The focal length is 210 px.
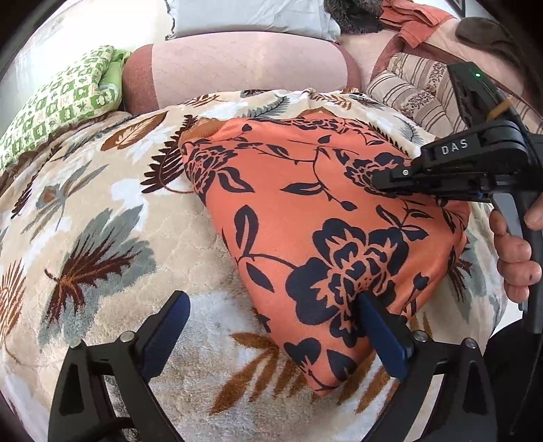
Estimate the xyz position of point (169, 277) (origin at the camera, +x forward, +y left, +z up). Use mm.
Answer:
(138, 74, -31)

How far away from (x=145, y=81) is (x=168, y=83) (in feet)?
0.211

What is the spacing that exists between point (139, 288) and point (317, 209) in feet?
0.448

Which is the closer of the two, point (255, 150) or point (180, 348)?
point (180, 348)

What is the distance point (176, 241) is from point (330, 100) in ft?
1.631

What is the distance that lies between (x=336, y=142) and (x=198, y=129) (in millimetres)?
159

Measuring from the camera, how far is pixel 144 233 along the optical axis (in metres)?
0.162

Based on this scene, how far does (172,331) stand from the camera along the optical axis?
8.5cm

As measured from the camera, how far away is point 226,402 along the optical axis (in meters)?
0.087

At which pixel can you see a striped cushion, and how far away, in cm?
(417, 88), 44.5 cm

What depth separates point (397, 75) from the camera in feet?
1.645

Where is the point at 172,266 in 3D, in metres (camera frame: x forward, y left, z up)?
(0.145, 0.074, -0.024)

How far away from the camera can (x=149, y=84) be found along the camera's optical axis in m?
0.355

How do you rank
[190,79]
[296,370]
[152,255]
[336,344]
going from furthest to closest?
1. [190,79]
2. [152,255]
3. [296,370]
4. [336,344]

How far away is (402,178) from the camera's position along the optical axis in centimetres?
14.2

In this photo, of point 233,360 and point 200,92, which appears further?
point 200,92

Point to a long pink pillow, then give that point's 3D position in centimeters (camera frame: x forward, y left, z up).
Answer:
[243, 71], at (42.7, 7.1, 43.0)

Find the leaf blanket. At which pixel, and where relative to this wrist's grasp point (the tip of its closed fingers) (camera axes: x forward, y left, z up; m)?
(101, 238), offset (0.023, 0.162, 0.031)

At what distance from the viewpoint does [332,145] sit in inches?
7.87

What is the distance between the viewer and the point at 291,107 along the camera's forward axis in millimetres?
369

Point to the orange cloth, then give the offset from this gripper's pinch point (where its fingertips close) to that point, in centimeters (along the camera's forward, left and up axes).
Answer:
(305,218), offset (-1.4, -2.0, 4.4)
